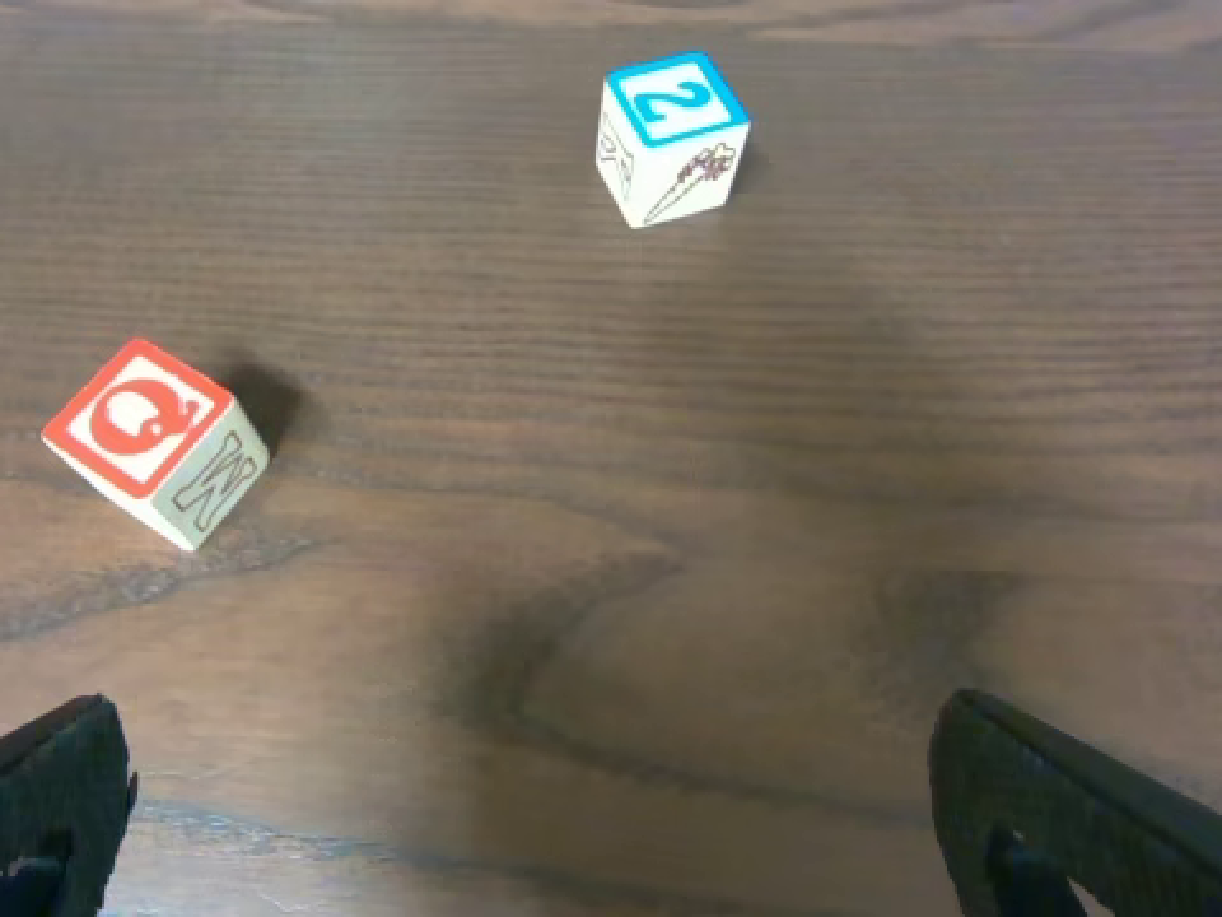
Suppose the robot spins its wrist half a turn around the camera's viewing axis. Would the cube located at (x=673, y=123) then appear right or left of the block located at (x=154, y=434)?
Left

If you scatter-plot the objects' pixel coordinates on matplotlib's default y-up axes without inverting them, which of the cube located at (x=673, y=123) or the block located at (x=154, y=434) is plotted lower?
The cube

Which has fewer pixel columns between it and the image's left edge: the cube located at (x=673, y=123) or the block located at (x=154, y=434)?
The block

